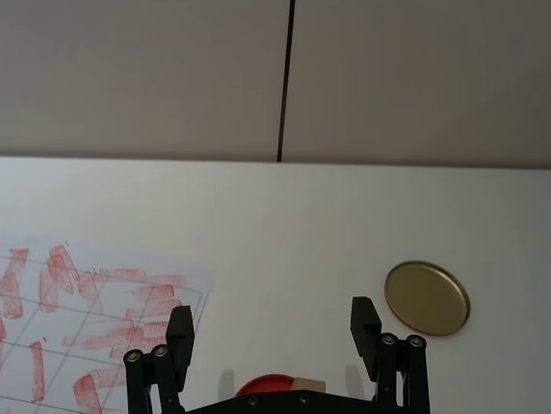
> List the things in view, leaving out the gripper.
Marked paper with a grid, round metal lid, red round object, small tan block, white table, pale wall
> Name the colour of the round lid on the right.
Gold
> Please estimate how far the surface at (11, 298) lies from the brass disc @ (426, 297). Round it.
about 13 inches
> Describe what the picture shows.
A black two-fingered gripper is over a white table with a gridded sheet of paper covered in red marks on the left, a round metal lid on the right, and a red object and a tan block partly hidden behind the gripper.
